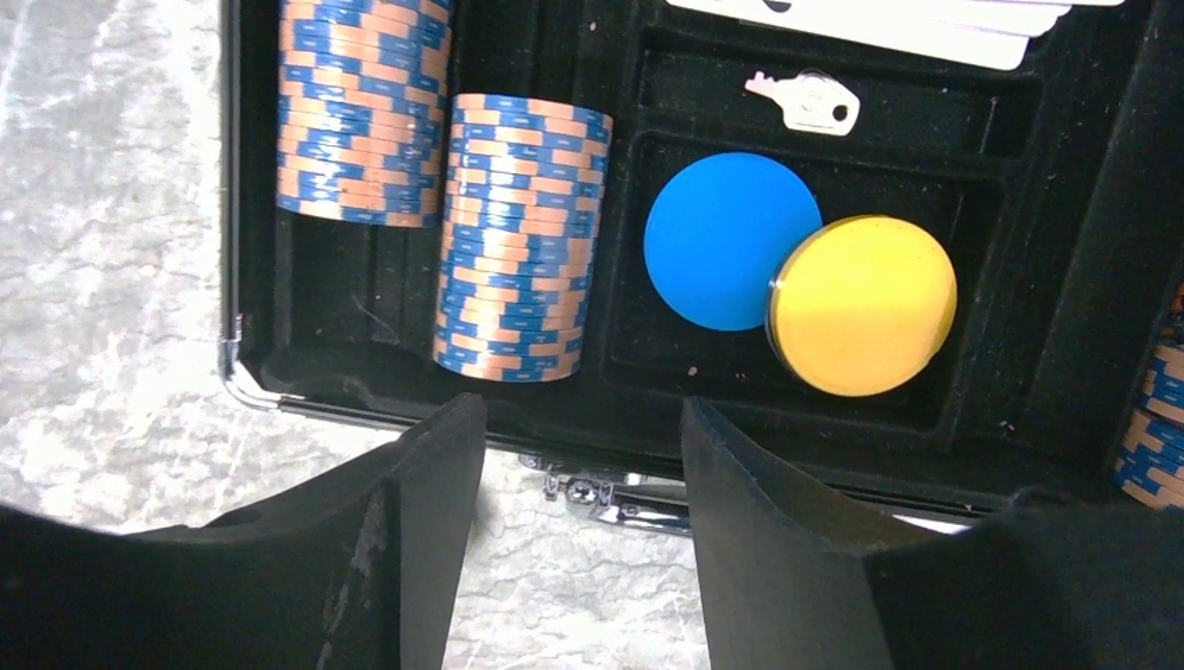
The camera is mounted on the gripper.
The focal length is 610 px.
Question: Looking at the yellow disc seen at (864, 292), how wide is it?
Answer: 50 millimetres

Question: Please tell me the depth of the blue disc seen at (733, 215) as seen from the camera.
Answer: 167 millimetres

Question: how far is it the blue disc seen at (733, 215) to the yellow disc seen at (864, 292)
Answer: 40 millimetres

